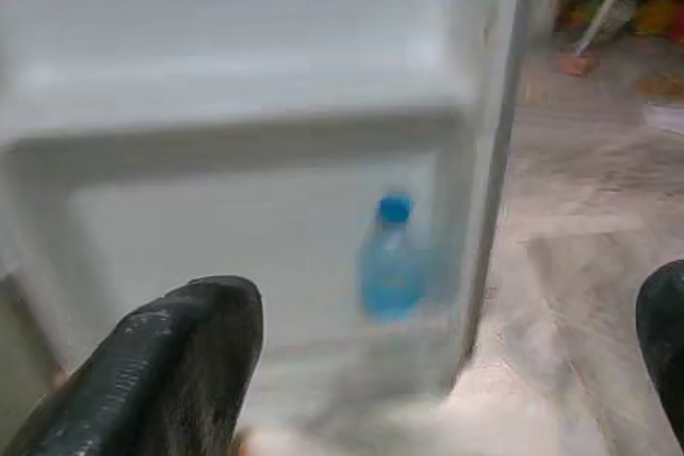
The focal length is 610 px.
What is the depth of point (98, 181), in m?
0.439
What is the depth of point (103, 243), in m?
0.474
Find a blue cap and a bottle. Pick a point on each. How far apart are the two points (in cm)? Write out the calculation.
Blue cap: at (394, 206), depth ~ 50.3 cm
Bottle: at (391, 258), depth ~ 53.3 cm
Gap across the image ~ 4.3 cm
Depth gap = 53.3 - 50.3 = 3.0 cm
Straight-line distance = sqrt(gap across the image**2 + depth gap**2) = sqrt(4.3**2 + 3.0**2) = 5.2 cm
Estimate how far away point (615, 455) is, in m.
0.968
